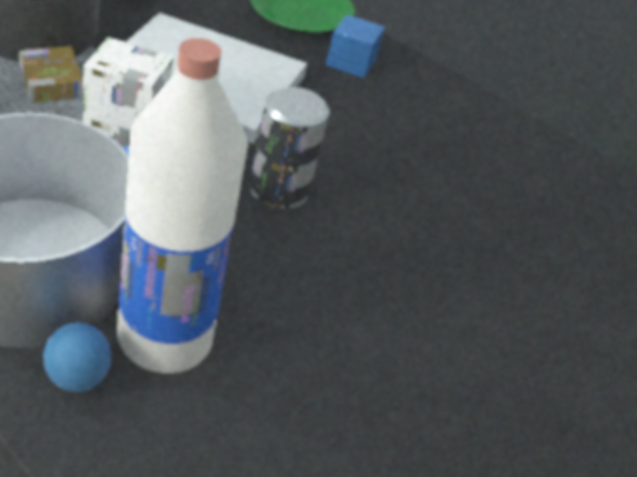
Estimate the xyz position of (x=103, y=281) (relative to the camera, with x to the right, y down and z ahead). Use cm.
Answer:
(-18.9, 3.9, 74.6)

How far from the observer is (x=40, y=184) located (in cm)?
86.0

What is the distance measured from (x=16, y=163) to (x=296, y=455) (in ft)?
1.285

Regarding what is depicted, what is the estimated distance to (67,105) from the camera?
1003 mm

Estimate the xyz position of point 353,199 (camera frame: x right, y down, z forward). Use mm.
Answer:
(38, -44, 980)

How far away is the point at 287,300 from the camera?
2.802ft

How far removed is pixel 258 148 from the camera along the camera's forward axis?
90.9 centimetres

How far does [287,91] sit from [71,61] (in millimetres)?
309

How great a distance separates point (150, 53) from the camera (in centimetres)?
89.8

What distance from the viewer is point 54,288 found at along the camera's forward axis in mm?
703

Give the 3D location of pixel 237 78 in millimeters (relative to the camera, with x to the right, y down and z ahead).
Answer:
(-100, -202, 1071)

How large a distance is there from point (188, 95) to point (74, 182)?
0.314 m

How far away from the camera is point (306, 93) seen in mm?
898

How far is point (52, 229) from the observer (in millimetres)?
847

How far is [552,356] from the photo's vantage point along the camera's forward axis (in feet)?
2.870
